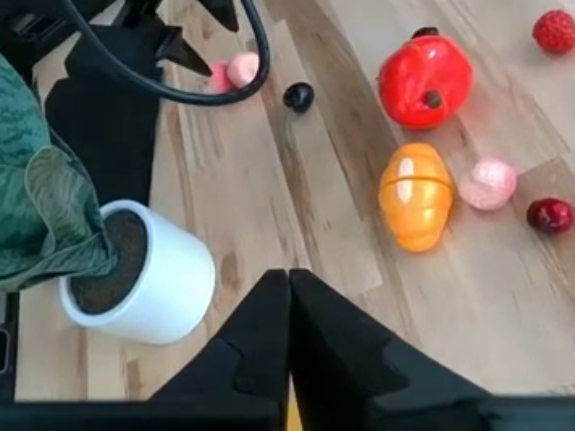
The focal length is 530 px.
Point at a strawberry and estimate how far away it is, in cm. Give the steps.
Location: (556, 29)
Edge pixels: (540, 16), (573, 49)
Size in pixels = sqrt((573 - 540)**2 + (49 - 16)**2) = 47 px
Physical size ~ 2.9 cm
Distance from the camera = focal length * physical size / size in pixels = 530 * 2.9 / 47 = 32.7 cm
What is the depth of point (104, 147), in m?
0.546
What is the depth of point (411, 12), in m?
0.420
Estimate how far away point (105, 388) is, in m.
0.429
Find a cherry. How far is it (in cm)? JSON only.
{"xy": [549, 213], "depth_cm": 28.6}
